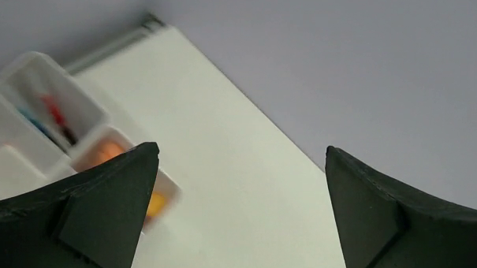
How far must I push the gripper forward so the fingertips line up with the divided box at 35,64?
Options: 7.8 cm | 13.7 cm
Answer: 13.7 cm
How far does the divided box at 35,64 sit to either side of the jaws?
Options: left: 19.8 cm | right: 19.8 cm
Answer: left: 19.8 cm
